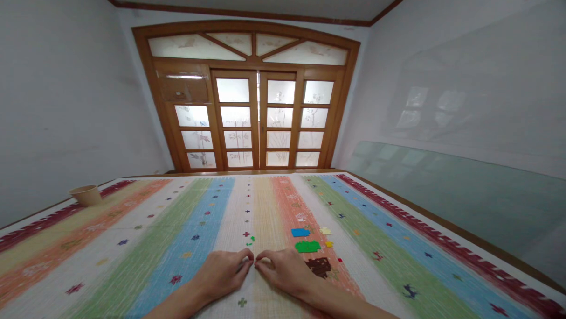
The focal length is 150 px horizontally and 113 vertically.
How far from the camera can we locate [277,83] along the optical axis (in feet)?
6.361

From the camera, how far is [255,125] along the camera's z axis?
7.205ft

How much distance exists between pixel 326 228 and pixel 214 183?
2.006ft

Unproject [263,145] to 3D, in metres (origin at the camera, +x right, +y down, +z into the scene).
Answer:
(-0.331, -0.307, 2.376)

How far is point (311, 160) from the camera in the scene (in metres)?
2.653

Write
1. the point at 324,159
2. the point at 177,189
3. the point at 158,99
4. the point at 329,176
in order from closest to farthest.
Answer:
the point at 177,189 → the point at 329,176 → the point at 158,99 → the point at 324,159

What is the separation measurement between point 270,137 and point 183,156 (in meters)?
1.494

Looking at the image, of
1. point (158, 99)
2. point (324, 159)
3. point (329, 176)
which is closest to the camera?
point (329, 176)

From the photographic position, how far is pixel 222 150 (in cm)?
231.6

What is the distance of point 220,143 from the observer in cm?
224.8

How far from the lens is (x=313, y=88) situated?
202.7cm

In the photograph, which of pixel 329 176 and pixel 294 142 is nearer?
pixel 329 176

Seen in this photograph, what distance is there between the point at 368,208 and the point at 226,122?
2127mm

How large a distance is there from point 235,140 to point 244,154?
1.192ft

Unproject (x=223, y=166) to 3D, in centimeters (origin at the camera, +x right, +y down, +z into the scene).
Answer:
(-104.9, 16.1, 246.1)

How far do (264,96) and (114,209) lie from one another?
2090 mm

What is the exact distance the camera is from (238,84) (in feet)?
6.080

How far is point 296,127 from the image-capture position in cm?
228.3

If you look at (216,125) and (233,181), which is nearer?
(233,181)

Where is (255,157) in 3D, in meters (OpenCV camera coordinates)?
(-0.472, -0.053, 2.478)

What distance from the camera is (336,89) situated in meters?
2.082

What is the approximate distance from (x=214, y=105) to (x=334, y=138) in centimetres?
194.6

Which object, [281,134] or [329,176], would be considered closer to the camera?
[329,176]
